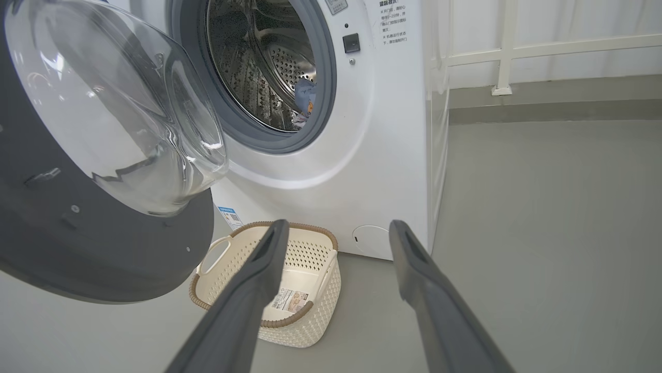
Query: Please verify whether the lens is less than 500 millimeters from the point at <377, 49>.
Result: yes
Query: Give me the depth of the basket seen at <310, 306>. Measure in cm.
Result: 37.2 centimeters
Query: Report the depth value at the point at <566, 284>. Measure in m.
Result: 0.439 meters
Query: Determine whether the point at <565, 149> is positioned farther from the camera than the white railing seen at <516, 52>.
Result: no
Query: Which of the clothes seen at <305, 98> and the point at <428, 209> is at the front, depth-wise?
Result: the point at <428, 209>
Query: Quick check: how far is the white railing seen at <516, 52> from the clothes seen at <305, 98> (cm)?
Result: 81.1 centimeters
